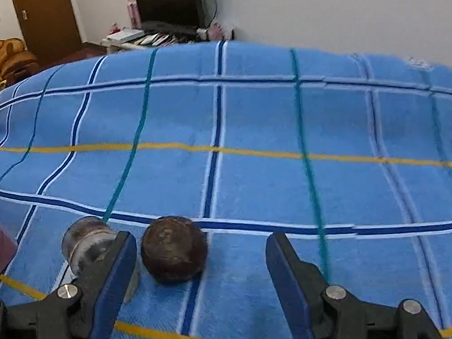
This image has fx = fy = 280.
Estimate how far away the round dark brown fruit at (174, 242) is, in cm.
16.3
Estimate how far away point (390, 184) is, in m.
0.18
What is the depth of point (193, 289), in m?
0.15
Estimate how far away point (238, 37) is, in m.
1.53
